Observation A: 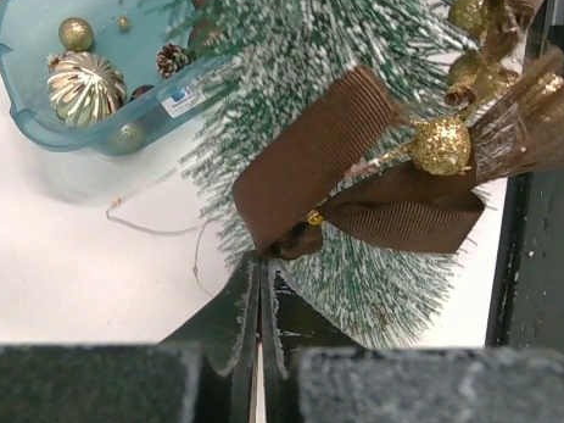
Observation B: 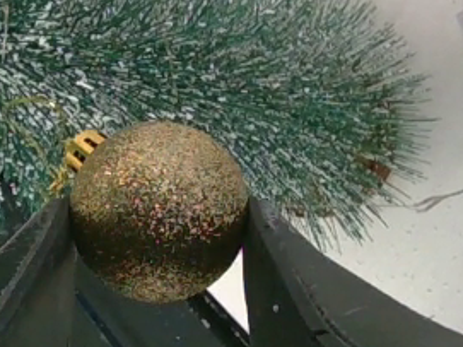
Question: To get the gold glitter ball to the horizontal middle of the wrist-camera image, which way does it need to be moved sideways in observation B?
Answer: right

